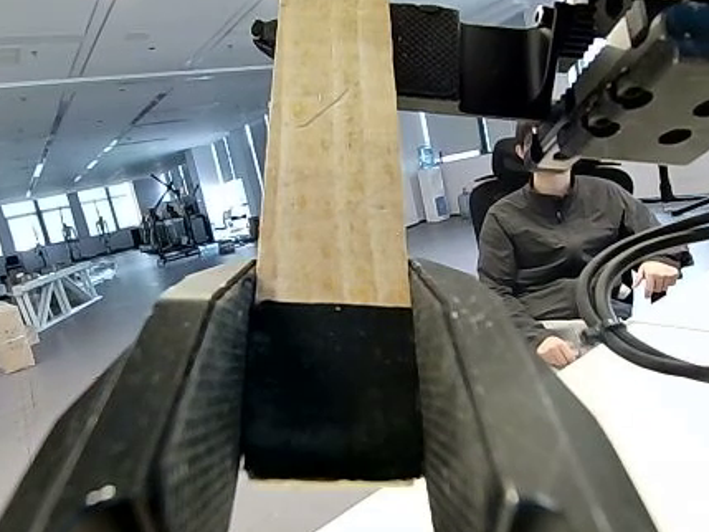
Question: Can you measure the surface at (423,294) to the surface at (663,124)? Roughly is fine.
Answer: about 89 mm

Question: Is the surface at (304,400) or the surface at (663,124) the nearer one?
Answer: the surface at (304,400)

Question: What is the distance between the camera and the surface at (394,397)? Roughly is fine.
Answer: about 83 mm

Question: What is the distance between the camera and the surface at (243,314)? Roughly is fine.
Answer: about 81 mm

